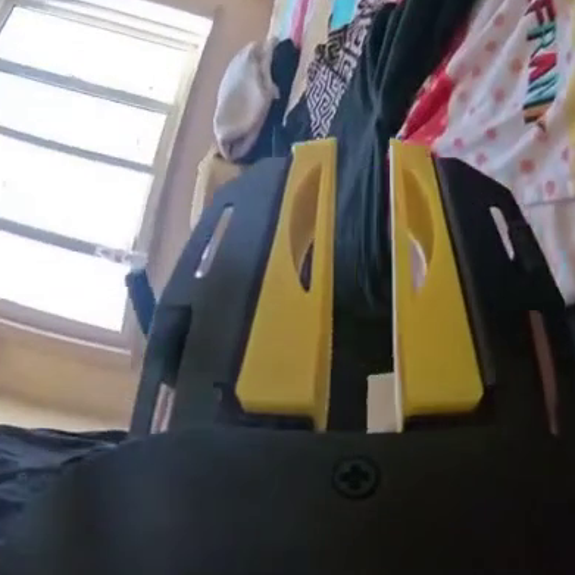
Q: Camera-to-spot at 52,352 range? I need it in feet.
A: ~7.4 feet
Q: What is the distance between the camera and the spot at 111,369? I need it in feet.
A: ~7.7 feet
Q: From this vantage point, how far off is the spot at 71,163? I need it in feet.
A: ~7.7 feet
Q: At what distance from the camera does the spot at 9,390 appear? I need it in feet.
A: ~7.0 feet
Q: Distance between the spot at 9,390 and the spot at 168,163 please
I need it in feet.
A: ~5.4 feet
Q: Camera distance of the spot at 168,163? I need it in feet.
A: ~7.7 feet
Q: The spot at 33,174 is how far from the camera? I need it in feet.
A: ~7.5 feet
